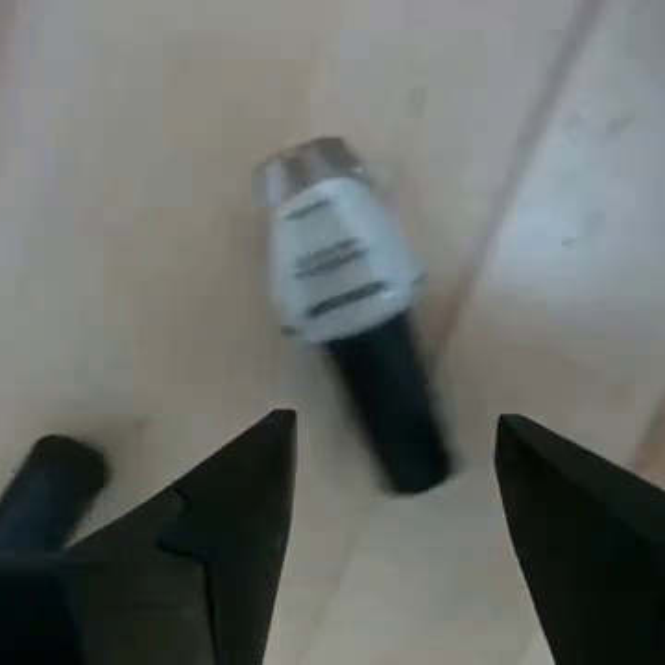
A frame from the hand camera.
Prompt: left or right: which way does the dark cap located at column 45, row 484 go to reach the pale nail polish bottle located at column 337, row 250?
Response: right

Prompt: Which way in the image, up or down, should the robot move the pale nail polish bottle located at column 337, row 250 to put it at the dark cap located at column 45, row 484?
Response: down

